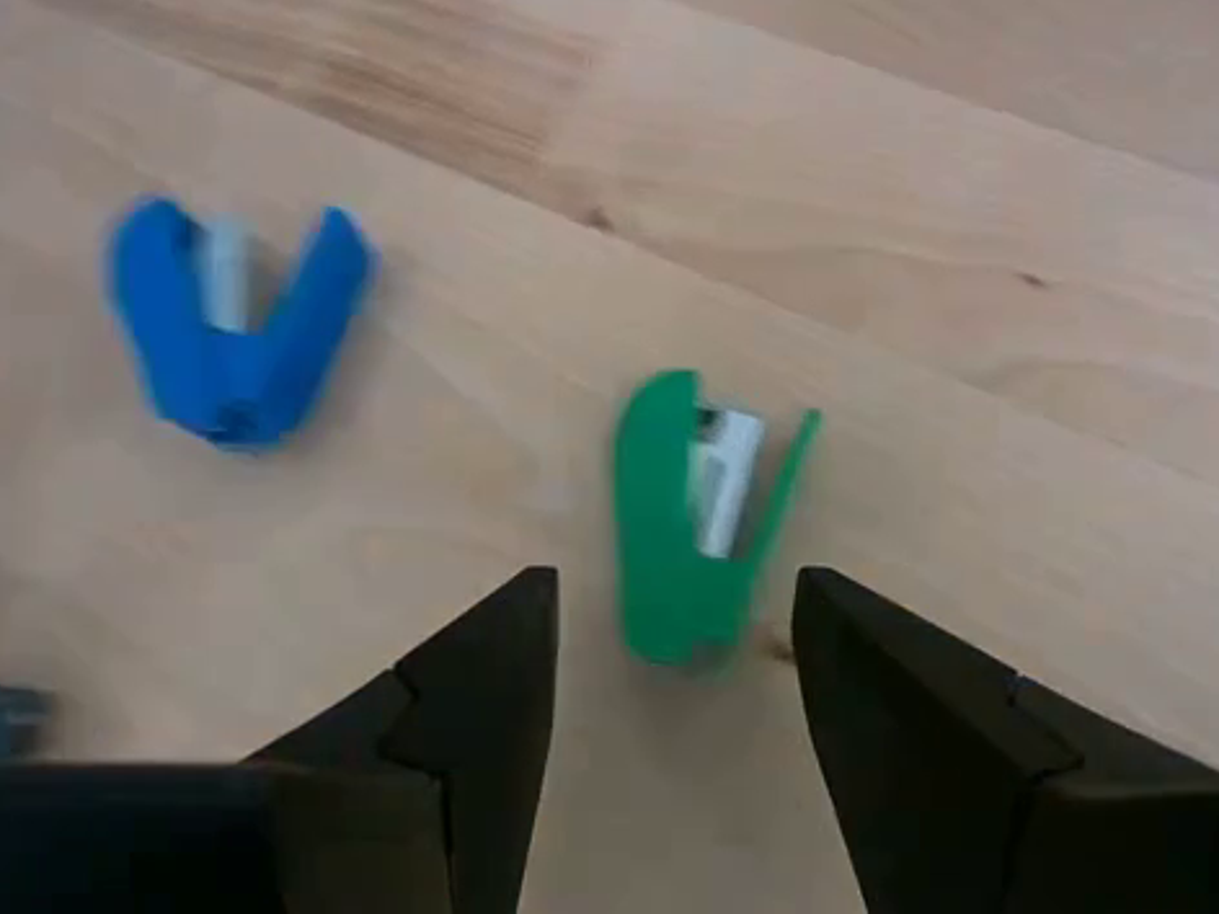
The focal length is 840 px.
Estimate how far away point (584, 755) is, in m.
0.118
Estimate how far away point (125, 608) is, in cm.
13.2
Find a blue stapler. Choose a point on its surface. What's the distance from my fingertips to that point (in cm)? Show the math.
Where the fingertips would meet: at (674, 604), depth ≈ 11.0 cm
Blue stapler: at (231, 375), depth ≈ 12.2 cm
Forward = object depth − fingertip depth = 12.2 − 11.0 = 1.2 cm
Right of the fingertips ≈ -6.4 cm
Down from the fingertips ≈ -3.1 cm
Straight-line distance = √(forward² + right² + down²) = √(1.2² + (-6.4)² + (-3.1)²) = 7.2 cm
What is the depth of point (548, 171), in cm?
14.4
